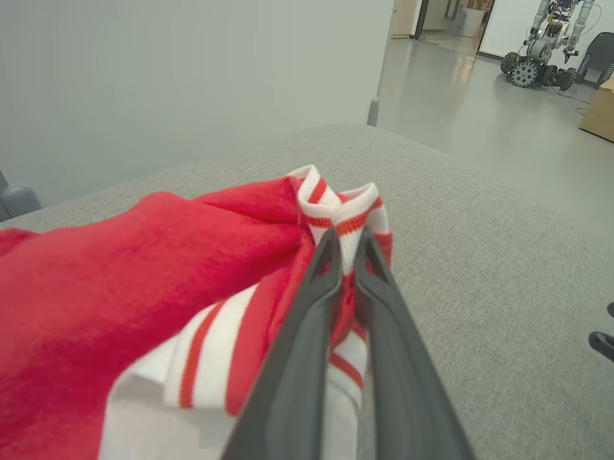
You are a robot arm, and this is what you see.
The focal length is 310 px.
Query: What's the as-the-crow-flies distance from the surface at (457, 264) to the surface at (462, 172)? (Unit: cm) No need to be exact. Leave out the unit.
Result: 21
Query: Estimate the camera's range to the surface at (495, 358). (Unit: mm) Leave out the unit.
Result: 205
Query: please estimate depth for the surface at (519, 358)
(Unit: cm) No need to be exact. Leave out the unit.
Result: 21
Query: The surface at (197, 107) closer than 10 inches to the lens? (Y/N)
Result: N
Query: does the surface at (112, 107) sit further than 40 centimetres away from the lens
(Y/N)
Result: Y
